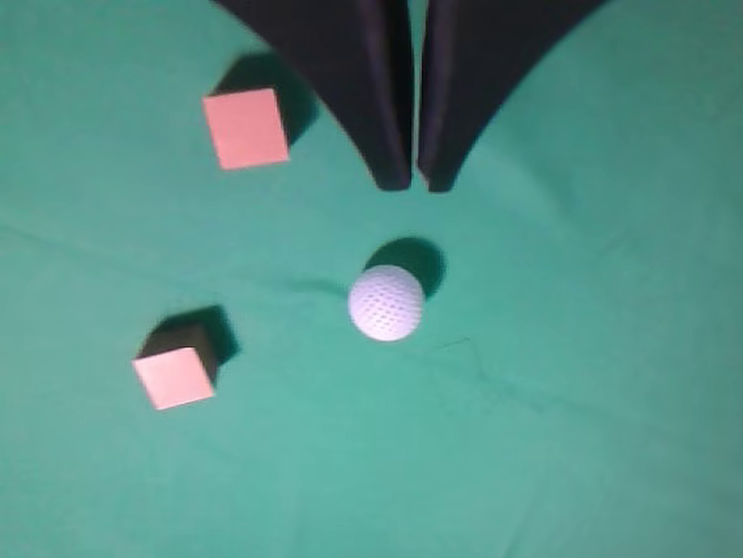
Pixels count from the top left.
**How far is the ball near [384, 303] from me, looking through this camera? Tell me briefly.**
Seen from the camera, the ball near [384, 303] lies at a depth of 32.6 cm.

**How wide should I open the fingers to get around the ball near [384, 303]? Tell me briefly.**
In reality, the ball near [384, 303] is 3.9 cm wide.

